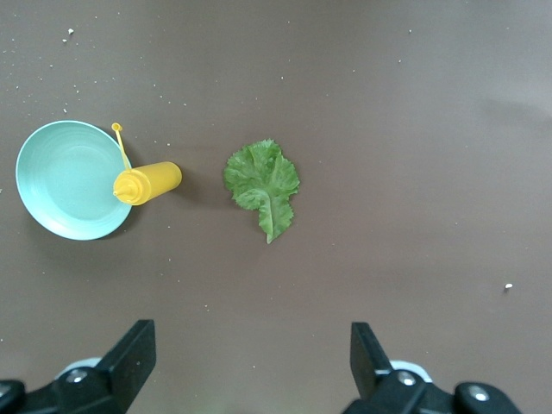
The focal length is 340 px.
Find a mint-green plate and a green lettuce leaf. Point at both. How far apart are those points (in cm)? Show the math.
Mint-green plate: at (70, 161), depth ≈ 55.8 cm
Green lettuce leaf: at (261, 178), depth ≈ 55.3 cm
Difference in the image plane ≈ 32.5 cm
Depth difference = 55.8 − 55.3 = 0.5 cm
Straight-line distance = √(difference in the image plane² + depth difference²) = √(32.5² + 0.5²) = 32.5 cm
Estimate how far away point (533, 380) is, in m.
0.624
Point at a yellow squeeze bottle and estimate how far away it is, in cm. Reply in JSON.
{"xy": [139, 185], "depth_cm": 41.8}
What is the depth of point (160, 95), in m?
0.539
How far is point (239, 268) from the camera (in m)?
0.595
